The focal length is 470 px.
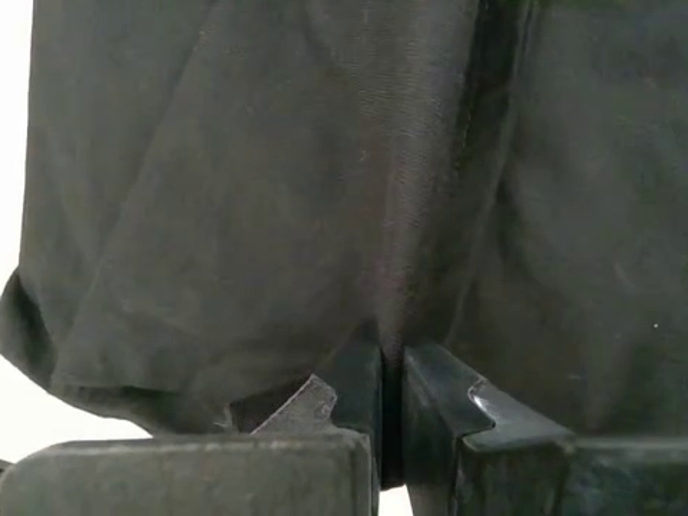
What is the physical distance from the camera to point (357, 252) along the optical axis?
11.6 centimetres

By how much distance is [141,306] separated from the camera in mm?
143

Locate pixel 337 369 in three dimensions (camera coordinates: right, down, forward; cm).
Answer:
(-0.1, 1.9, 7.8)

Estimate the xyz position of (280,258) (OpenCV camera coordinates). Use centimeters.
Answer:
(-1.7, 0.0, 12.7)

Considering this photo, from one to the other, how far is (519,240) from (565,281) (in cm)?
1.5

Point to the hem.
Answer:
(194,412)

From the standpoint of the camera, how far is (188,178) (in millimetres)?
137

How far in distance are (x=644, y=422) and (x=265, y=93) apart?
127 millimetres

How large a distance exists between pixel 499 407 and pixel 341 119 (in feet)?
0.264

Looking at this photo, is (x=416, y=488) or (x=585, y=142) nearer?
(x=416, y=488)

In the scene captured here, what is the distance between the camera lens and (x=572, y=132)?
0.111 meters

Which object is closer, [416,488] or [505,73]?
[416,488]

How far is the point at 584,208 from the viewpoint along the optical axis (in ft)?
0.364

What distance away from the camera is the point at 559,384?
11.4 centimetres

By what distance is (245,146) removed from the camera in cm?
12.9

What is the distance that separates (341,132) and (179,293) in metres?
0.068

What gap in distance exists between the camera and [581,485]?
3.5 cm

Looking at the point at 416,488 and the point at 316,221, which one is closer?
the point at 416,488
